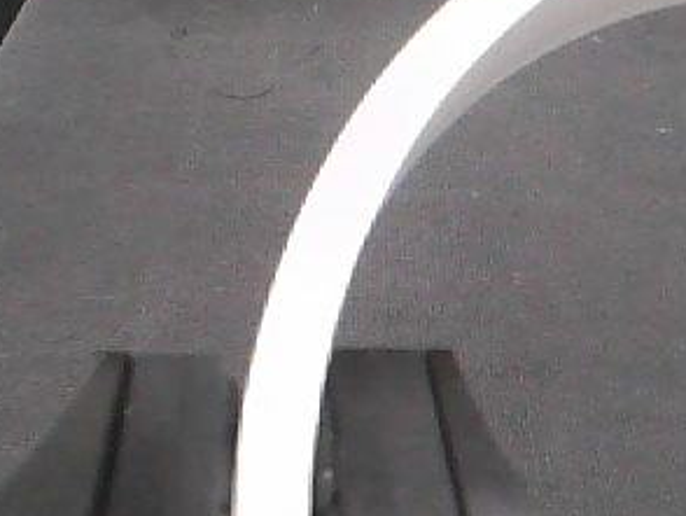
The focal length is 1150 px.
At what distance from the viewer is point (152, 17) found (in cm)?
84.5

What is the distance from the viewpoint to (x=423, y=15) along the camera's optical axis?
0.83 metres

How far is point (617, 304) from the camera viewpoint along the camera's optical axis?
0.60 metres

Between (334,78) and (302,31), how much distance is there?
0.08 m

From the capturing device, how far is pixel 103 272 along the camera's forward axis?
60.2 cm

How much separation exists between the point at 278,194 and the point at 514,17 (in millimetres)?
554

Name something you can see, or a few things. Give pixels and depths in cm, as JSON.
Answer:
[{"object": "worktop", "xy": [117, 199], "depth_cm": 65.3}, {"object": "PVC pipe", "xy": [297, 339], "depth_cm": 9.8}]

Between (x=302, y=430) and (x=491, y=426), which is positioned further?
(x=491, y=426)

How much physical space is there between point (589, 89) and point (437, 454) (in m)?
0.72

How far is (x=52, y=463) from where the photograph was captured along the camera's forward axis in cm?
8.8

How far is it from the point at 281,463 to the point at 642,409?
18.66 inches

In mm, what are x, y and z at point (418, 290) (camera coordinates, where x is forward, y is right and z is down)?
(601, 39, 16)

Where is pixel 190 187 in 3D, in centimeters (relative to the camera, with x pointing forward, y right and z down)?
(66.5, -8.8, -4.0)

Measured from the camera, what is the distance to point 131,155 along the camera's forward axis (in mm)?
690

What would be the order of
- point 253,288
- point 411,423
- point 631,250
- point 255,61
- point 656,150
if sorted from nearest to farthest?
point 411,423 → point 253,288 → point 631,250 → point 656,150 → point 255,61

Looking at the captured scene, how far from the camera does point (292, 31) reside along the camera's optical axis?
32.79 inches

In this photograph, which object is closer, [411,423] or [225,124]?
[411,423]

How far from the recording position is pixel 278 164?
0.69m
